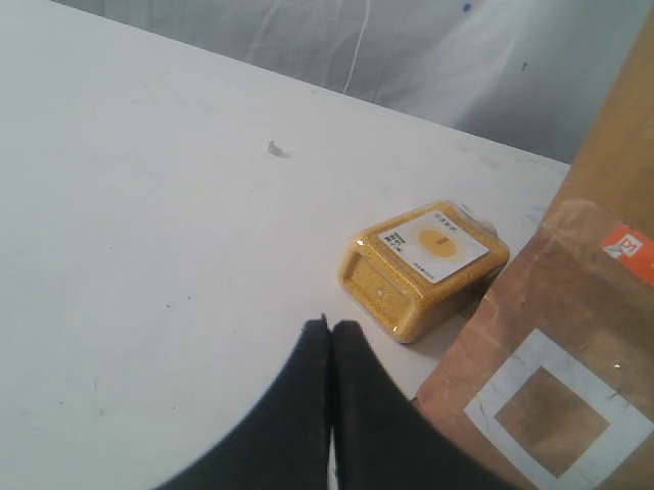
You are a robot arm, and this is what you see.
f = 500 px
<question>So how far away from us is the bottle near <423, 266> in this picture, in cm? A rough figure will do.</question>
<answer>37</answer>
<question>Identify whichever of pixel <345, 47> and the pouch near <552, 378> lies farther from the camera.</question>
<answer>pixel <345, 47></answer>
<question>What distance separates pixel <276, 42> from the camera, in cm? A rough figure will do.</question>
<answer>78</answer>
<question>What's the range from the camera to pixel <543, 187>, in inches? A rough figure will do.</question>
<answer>27</answer>
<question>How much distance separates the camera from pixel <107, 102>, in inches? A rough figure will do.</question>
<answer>21</answer>
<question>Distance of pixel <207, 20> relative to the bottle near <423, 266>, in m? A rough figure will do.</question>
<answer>0.57</answer>
